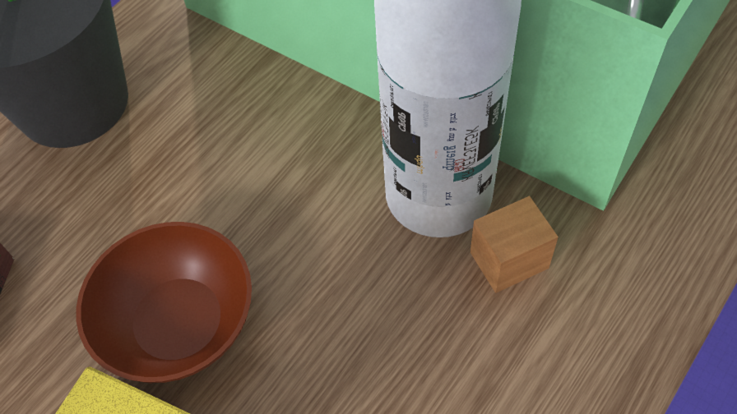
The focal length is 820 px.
(1) Report the depth value at the spot at pixel 354,28. A rough figure will do.
Solution: 57 cm
(2) Give me the depth of the bowl located at 164,302. A rough figure will do.
Solution: 54 cm
(3) If I'm looking through this camera, how far away is the block located at 512,244? A rough figure will do.
Solution: 51 cm
(4) Checking: how far is the spot at pixel 197,280 from my camera right now? A rough figure will do.
Solution: 55 cm
(5) From the camera's point of view, which is nearer: the spot at pixel 386,384 or the spot at pixel 669,131?
Solution: the spot at pixel 386,384
